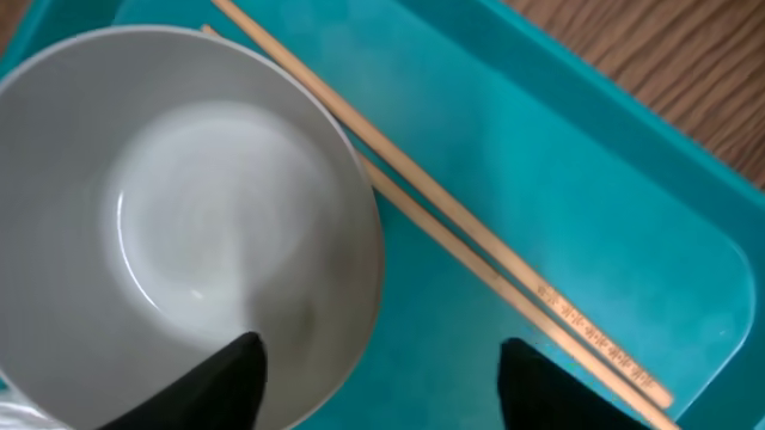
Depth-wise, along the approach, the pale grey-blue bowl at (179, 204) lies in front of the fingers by 6.7 cm.
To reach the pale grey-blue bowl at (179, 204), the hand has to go left.
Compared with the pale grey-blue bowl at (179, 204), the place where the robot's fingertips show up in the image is lower.
